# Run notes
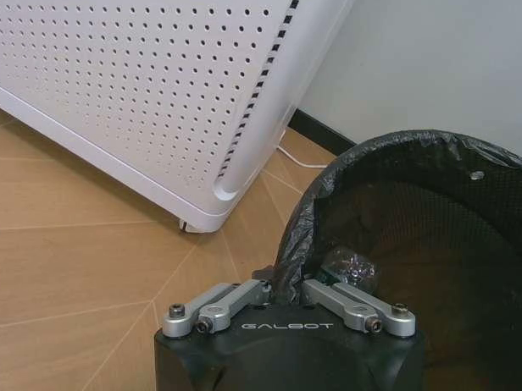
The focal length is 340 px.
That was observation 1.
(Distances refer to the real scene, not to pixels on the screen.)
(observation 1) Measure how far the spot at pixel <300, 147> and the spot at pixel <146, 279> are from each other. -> 55.6 centimeters.
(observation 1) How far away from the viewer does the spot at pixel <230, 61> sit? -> 35.0 centimeters.
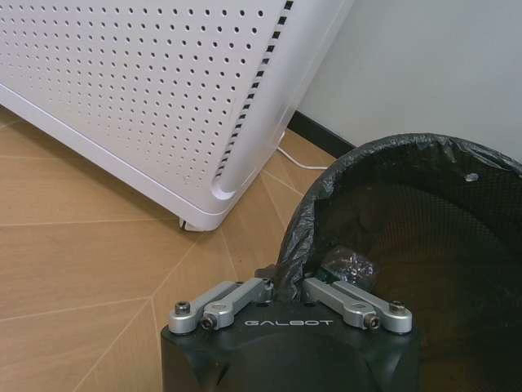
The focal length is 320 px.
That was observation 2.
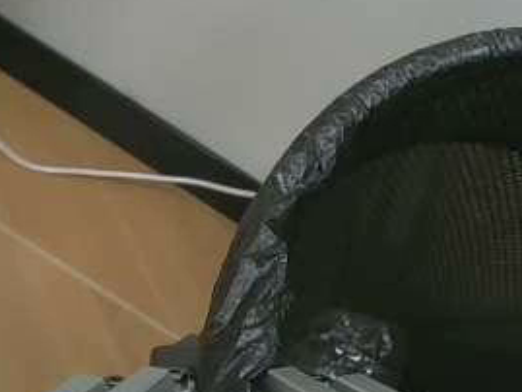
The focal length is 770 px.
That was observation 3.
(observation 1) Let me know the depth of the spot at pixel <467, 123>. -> 78.4 centimeters.
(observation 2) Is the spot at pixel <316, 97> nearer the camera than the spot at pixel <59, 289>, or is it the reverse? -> The spot at pixel <59, 289>.
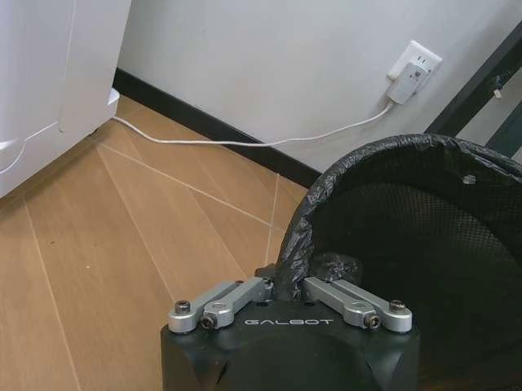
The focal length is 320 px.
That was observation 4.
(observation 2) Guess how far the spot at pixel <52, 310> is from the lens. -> 41.5 centimeters.
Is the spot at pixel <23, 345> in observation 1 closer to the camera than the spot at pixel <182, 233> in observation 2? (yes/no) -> Yes.
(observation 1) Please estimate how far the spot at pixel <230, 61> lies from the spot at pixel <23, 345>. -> 40.5 centimeters.
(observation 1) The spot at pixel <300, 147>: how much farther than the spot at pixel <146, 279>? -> 40.8 centimeters.
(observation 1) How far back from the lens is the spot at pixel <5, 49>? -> 46.1 centimeters.
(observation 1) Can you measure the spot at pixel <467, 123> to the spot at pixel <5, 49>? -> 90.2 centimeters.
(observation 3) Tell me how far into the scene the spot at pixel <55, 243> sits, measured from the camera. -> 70.6 centimeters.
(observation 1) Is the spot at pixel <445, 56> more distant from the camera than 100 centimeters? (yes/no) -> No.
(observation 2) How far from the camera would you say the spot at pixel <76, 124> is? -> 47.8 centimeters.
